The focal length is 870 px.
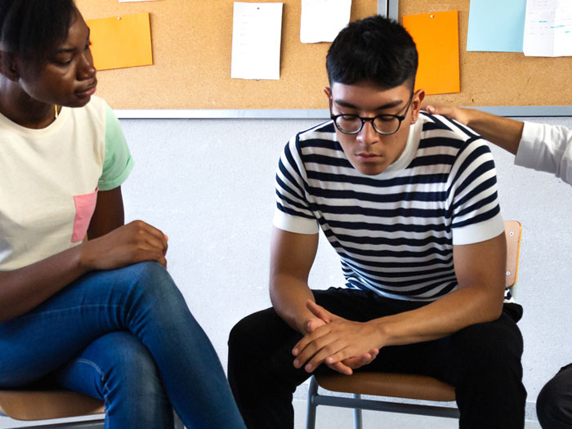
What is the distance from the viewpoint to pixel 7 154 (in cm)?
157

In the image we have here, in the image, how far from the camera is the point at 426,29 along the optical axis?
2.43 m

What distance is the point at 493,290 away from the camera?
1.59 metres

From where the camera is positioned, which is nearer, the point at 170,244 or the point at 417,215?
the point at 417,215

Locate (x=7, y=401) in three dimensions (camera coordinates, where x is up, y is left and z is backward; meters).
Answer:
(-0.30, 0.45, -1.43)

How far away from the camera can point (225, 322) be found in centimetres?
285

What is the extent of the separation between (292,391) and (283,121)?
116 centimetres

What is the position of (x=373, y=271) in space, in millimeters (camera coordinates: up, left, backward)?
(-117, -180, -1769)

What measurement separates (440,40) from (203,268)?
1.06 meters

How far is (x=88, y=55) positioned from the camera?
1.60m

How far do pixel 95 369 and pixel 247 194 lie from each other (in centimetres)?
144

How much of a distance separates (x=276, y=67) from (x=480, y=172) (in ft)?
3.63

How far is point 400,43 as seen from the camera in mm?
1624

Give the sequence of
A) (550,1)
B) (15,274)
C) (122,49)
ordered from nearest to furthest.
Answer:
(15,274) → (550,1) → (122,49)

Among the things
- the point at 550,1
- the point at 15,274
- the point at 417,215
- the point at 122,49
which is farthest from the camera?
the point at 122,49

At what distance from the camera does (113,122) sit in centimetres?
178

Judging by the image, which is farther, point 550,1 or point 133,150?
point 133,150

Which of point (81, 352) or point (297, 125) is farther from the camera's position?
point (297, 125)

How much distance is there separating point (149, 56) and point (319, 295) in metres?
1.24

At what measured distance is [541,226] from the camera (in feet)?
8.13

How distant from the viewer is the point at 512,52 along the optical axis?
7.75 feet

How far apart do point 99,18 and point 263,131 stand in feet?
2.11

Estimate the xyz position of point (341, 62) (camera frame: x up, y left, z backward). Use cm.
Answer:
(29, -10, -163)
